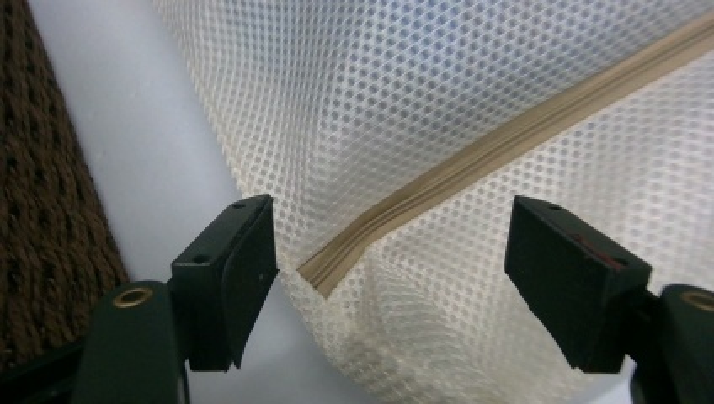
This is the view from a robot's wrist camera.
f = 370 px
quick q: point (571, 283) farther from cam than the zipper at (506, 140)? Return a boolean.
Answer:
false
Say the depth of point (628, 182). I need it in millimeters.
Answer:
132 millimeters
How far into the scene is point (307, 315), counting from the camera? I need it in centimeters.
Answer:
12.6 centimeters
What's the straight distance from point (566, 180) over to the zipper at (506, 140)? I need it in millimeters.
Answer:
26 millimeters
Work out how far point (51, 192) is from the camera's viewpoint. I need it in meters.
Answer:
0.147 meters
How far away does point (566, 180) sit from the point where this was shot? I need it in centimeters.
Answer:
13.4 centimeters
